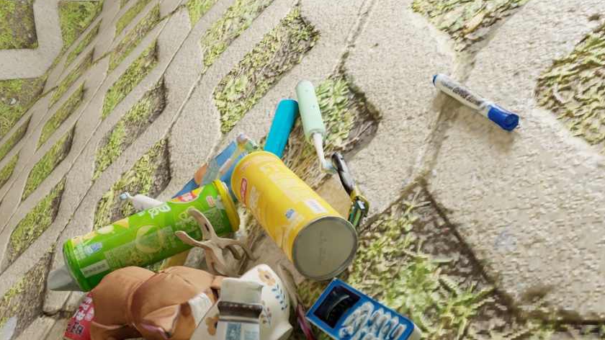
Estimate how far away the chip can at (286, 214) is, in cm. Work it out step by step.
Edge pixels: (237, 162), (345, 269)
True size across the line of sight ~ 16.6 cm
Size in the image = sqrt((345 - 237)**2 + (269 - 162)**2) = 152 px
Focal length ~ 660 px
Distance from the camera = focal length * true size / size in the image = 660 * 16.6 / 152 = 72.1 cm
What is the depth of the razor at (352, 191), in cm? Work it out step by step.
Edge pixels: (338, 151), (359, 227)
True size across the line of sight ~ 8.4 cm
Size in the image = sqrt((359 - 338)**2 + (227 - 151)**2) = 79 px
Distance from the camera = focal length * true size / size in the image = 660 * 8.4 / 79 = 70.2 cm
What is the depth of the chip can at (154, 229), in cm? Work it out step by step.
Edge pixels: (47, 279), (234, 204)
True size across the line of sight ~ 25.5 cm
Size in the image = sqrt((234 - 47)**2 + (279 - 204)**2) = 201 px
Distance from the camera = focal length * true size / size in the image = 660 * 25.5 / 201 = 83.7 cm
